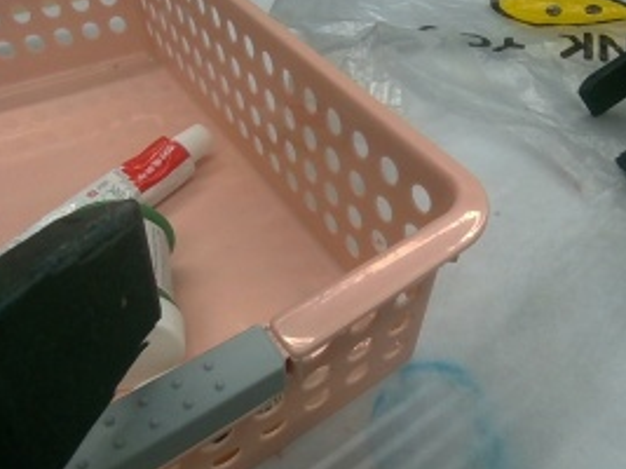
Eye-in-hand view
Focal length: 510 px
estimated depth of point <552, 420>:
16.6 cm
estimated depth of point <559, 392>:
17.3 cm
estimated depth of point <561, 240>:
22.1 cm
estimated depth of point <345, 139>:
16.9 cm
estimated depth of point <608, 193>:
24.0 cm
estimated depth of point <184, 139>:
24.8 cm
